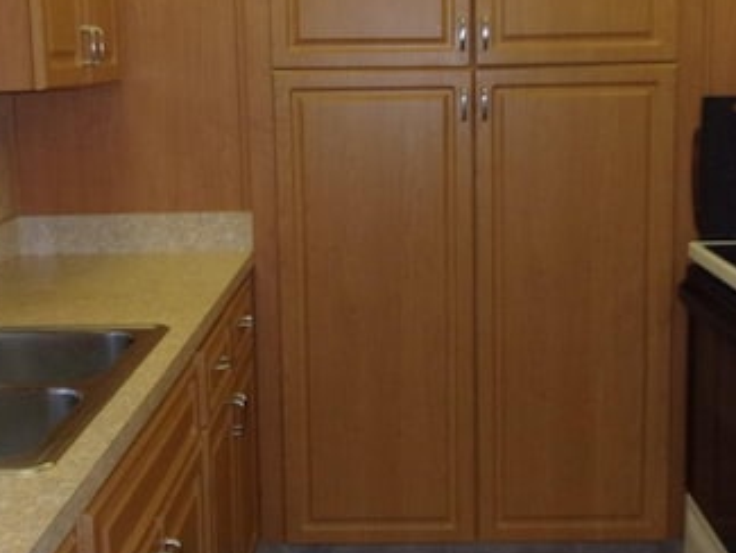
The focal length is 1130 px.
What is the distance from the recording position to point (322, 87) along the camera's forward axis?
9.54 feet

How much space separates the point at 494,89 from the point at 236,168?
713 mm

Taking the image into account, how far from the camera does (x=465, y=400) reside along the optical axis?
305 cm

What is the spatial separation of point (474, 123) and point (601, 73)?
0.35 metres

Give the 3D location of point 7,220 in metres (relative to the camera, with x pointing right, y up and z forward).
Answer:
(-0.95, 0.15, 2.99)

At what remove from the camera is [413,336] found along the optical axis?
302 centimetres

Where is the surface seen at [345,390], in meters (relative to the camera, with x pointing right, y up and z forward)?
(-0.06, -0.31, 3.06)

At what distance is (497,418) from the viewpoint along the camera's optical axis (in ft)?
10.0

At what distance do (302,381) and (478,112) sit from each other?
86cm

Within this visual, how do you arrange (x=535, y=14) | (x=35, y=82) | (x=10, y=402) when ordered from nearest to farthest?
1. (x=10, y=402)
2. (x=35, y=82)
3. (x=535, y=14)

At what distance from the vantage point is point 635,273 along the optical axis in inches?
117

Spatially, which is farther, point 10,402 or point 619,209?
point 619,209

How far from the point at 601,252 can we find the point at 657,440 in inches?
21.4

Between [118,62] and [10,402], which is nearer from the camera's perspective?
[10,402]

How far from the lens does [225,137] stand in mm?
2981

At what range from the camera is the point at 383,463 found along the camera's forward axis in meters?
3.09

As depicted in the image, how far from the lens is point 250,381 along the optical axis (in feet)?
9.54

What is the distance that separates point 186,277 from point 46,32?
26.2 inches

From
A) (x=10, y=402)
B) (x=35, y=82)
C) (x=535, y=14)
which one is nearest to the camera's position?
(x=10, y=402)

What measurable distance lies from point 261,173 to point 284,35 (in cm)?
36

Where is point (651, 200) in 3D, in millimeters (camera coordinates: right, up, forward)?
(741, 199, 2923)

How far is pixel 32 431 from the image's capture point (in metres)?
1.84

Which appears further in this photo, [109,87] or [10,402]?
[109,87]
